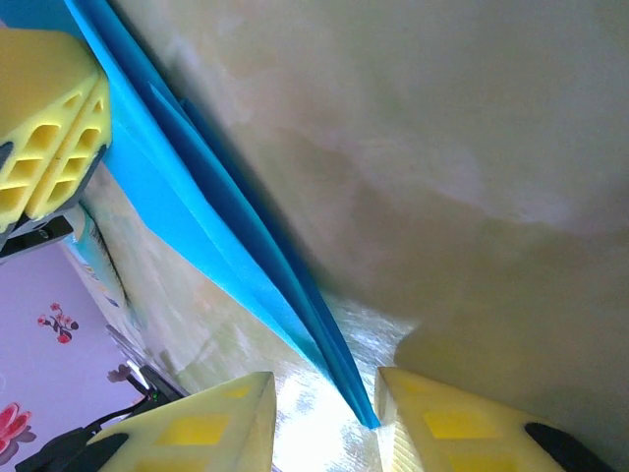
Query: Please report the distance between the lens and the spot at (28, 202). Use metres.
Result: Its depth is about 0.13 metres.
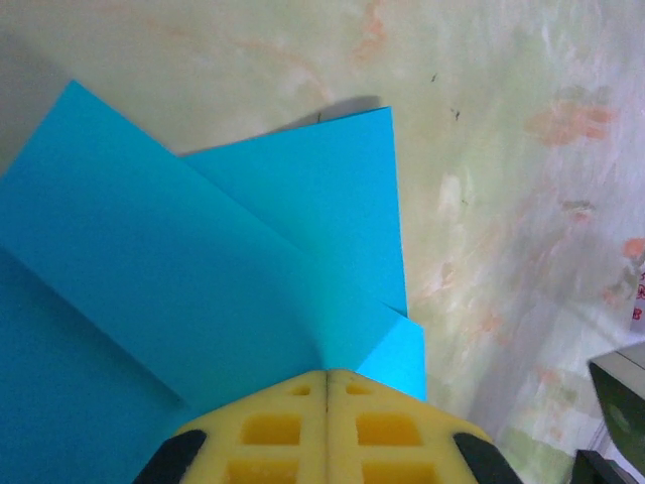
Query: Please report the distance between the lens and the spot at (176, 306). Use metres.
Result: Its depth is about 0.06 metres.
